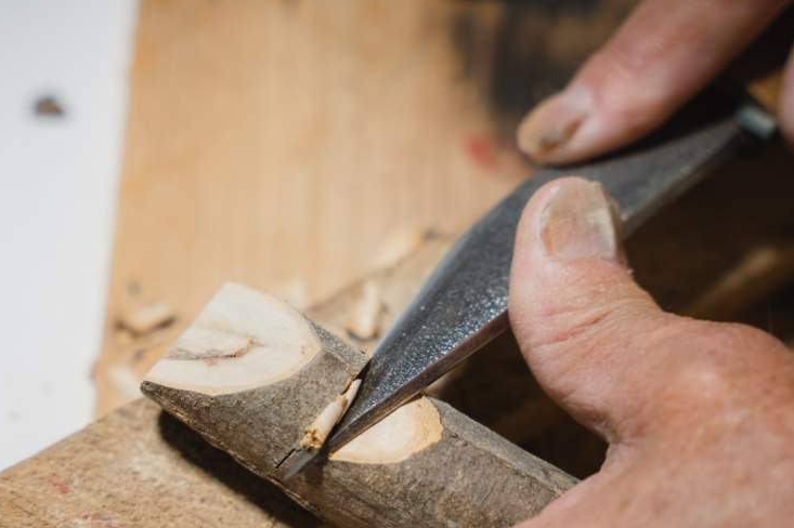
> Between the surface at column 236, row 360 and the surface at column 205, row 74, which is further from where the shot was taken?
surface at column 205, row 74
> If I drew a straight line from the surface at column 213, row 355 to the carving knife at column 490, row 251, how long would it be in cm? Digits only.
5.3
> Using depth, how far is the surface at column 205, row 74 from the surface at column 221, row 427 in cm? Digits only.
12.9
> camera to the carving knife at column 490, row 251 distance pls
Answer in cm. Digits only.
19.5
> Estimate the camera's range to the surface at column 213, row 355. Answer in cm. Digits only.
17.4
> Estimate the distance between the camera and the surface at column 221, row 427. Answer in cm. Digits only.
17.3
